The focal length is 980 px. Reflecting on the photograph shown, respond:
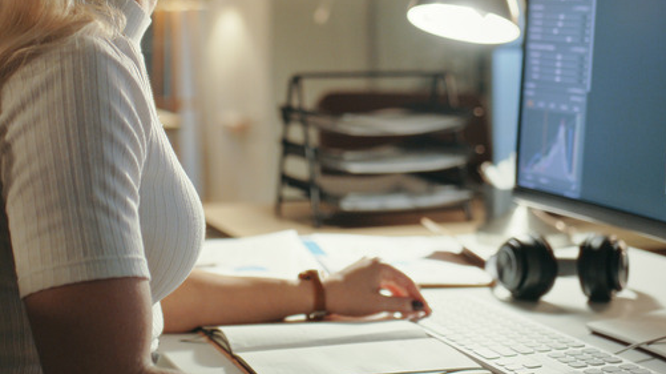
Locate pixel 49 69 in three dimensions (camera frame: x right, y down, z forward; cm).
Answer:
(-22, -9, 77)

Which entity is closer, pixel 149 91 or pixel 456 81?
pixel 149 91

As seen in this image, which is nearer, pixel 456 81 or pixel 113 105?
pixel 113 105

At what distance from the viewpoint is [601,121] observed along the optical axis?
3.85ft

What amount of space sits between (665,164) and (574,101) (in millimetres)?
179

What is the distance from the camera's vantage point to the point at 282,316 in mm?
1188

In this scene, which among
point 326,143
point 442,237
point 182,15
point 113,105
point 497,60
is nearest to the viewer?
point 113,105

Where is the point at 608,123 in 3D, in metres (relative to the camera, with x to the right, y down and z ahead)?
(0.33, -0.08, 1.16)

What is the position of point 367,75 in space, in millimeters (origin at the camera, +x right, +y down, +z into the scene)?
(88, -286, 2506)

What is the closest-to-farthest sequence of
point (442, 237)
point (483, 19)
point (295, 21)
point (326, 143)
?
point (483, 19), point (442, 237), point (326, 143), point (295, 21)

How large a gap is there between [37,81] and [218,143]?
4570 millimetres

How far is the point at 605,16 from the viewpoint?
1154 mm

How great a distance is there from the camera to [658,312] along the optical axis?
1.15 meters

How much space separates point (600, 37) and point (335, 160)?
94 centimetres

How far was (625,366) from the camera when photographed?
92 cm

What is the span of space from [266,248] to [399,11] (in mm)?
2942

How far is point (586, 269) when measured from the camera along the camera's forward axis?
123 centimetres

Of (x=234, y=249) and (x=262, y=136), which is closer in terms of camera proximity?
(x=234, y=249)

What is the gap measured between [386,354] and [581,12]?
1.66ft

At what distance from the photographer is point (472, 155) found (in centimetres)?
224

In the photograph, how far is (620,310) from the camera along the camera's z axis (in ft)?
3.91

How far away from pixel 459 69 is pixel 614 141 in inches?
103

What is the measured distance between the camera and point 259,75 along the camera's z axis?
4.57 metres
